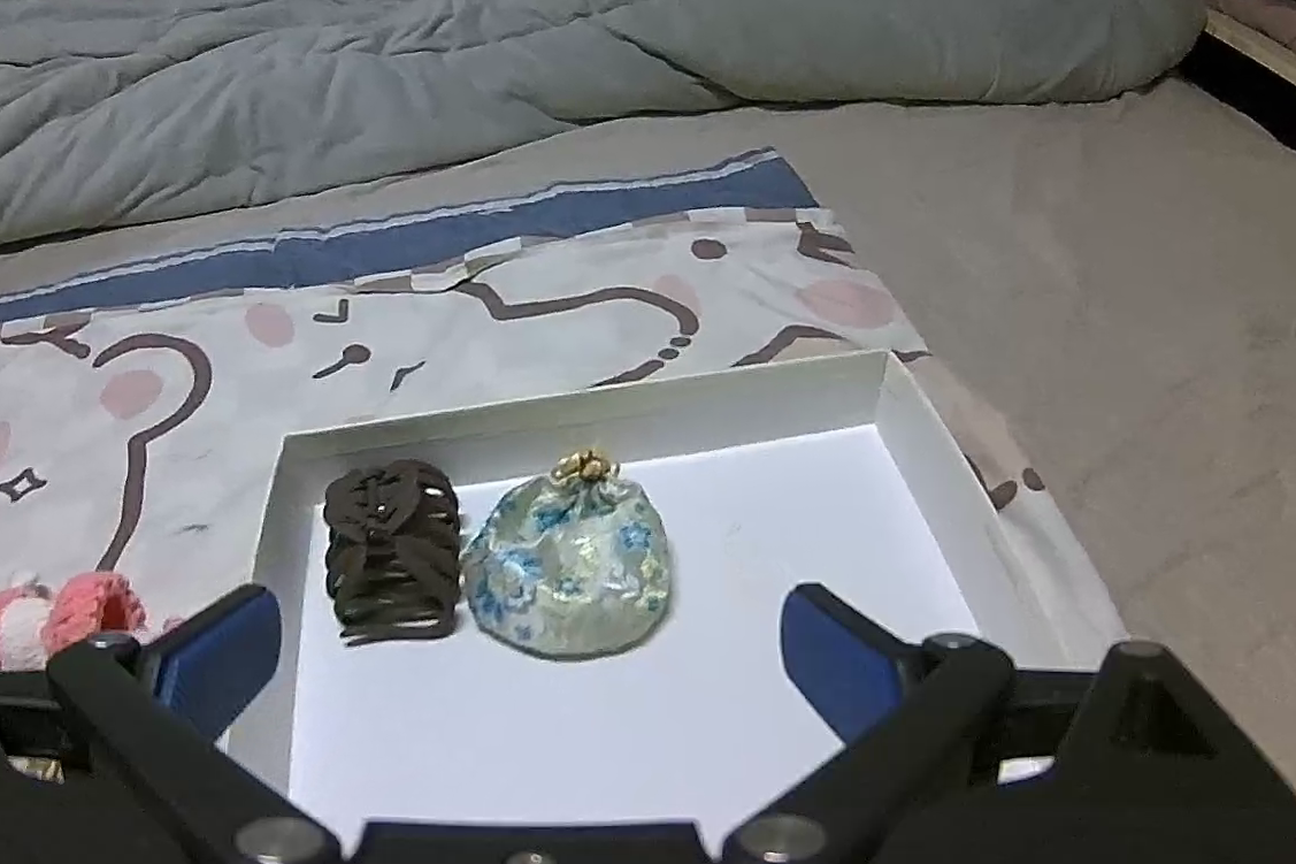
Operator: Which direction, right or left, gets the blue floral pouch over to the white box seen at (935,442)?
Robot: Right.
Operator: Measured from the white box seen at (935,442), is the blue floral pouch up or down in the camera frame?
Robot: Down.
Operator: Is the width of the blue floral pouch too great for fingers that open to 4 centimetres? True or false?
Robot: True.
